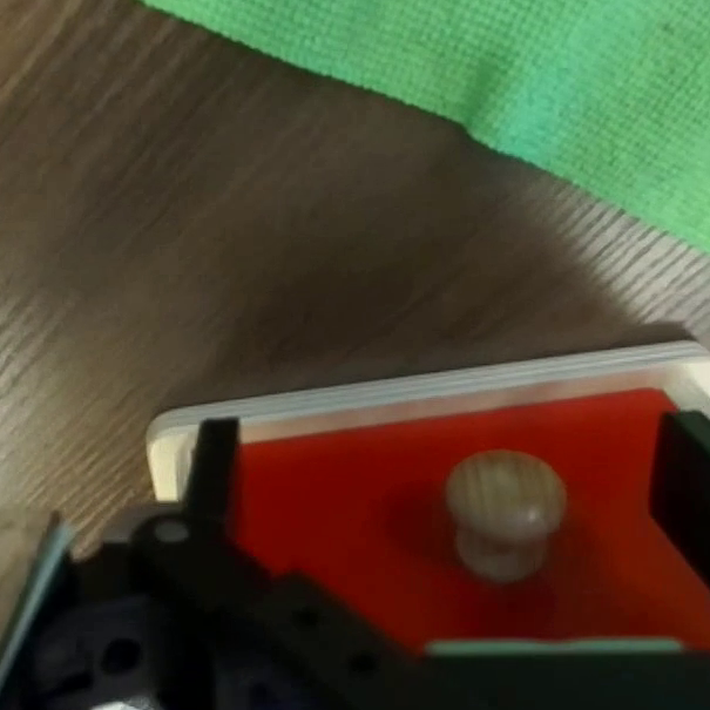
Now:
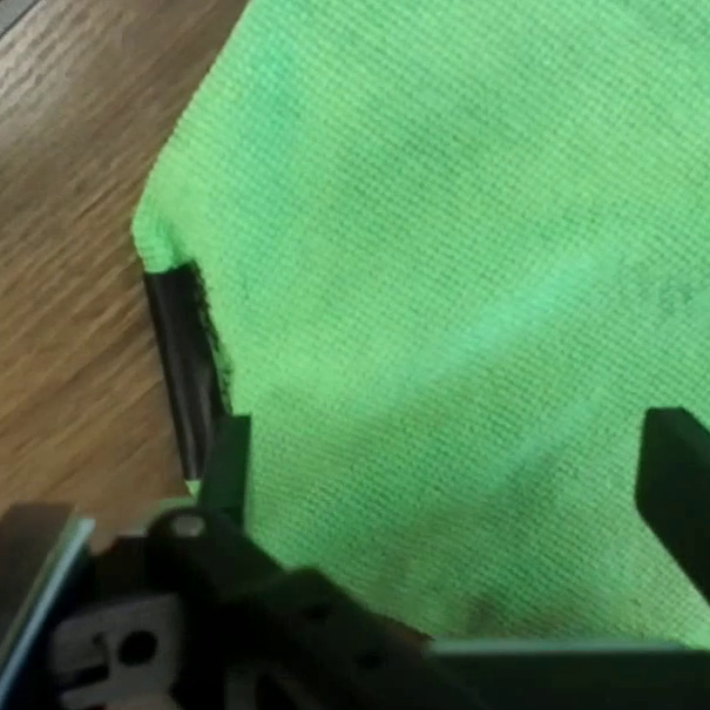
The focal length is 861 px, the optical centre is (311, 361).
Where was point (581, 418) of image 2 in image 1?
out of view
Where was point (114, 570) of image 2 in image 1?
on the gripper
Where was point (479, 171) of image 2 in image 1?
out of view
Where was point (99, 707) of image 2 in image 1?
on the gripper
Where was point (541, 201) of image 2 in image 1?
out of view
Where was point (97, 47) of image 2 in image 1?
out of view
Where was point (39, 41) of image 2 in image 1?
out of view
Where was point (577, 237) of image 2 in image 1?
out of view
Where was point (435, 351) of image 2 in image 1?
out of view
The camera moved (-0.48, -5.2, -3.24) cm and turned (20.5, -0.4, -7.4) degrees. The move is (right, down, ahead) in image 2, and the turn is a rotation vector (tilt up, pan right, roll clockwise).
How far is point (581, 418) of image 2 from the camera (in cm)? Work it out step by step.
Match in image 1: out of view, so can't triangulate
Depth by eye: about 19.9 cm
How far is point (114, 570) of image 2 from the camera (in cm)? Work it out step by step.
Match in image 1: it moves with the camera, so can't triangulate
Depth by eye: about 11.6 cm
